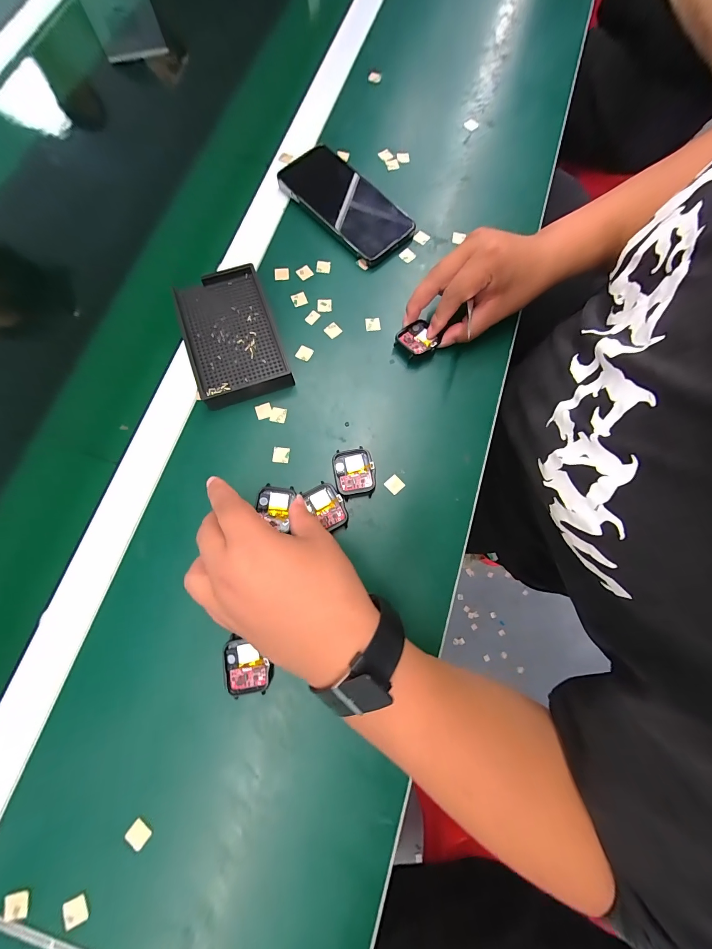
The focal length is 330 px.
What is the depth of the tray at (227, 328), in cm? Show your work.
Opposite edges: (210, 274), (249, 399)
Real size ~ 13.5 cm
Apparent size = sqrt((249 - 210)**2 + (399 - 274)**2) = 131 px
Depth = focal length * real size / apparent size = 330 * 13.5 / 131 = 34.0 cm
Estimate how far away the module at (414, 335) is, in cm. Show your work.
Opposite edges: (396, 344), (427, 321)
Real size ~ 4.1 cm
Apparent size = sqrt((427 - 396)**2 + (344 - 321)**2) = 39 px
Depth = focal length * real size / apparent size = 330 * 4.1 / 39 = 34.7 cm
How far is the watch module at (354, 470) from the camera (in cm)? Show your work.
Opposite edges: (359, 447), (359, 496)
Real size ~ 4.8 cm
Apparent size = 496 - 447 = 49 px
Depth = focal length * real size / apparent size = 330 * 4.8 / 49 = 32.3 cm
